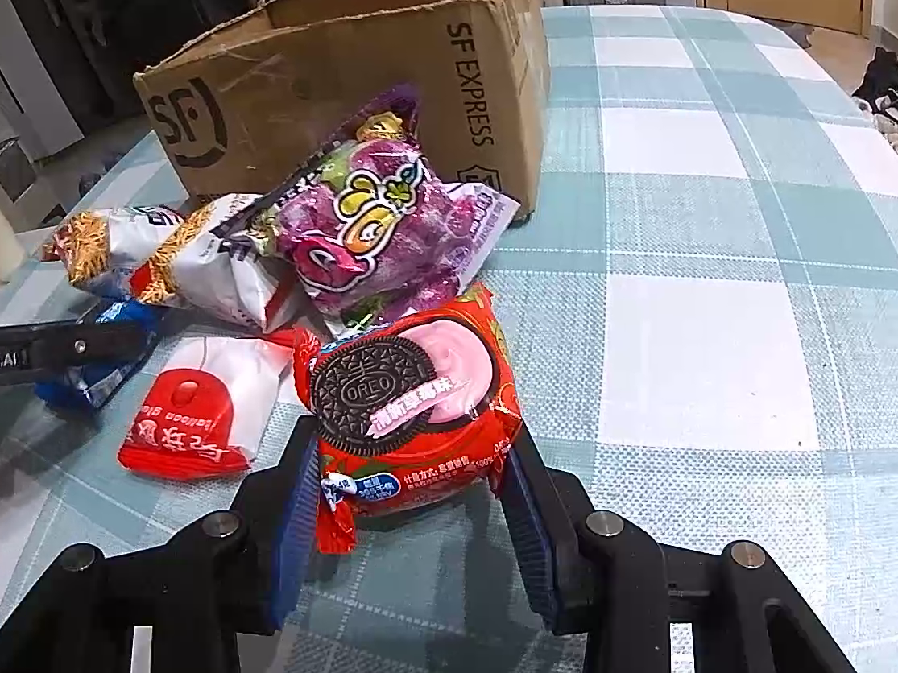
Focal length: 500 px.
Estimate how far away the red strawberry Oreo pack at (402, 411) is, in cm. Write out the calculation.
Actual size ≈ 4.3 cm
Endpoints: (381, 326), (426, 503)
Size in the image = √((426 − 381)² + (503 − 326)²) = 183 px
Distance from the camera = focal length × actual size ÷ size in the image = 500 × 4.3 ÷ 183 = 11.7 cm
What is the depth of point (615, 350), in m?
0.159
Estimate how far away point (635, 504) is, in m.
0.122
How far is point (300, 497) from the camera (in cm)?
8.6
